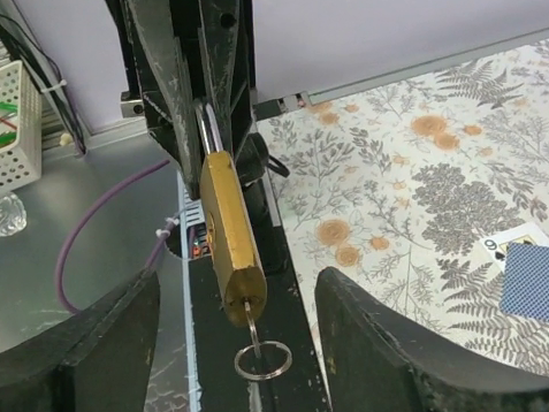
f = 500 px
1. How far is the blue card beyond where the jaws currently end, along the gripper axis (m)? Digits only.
0.180
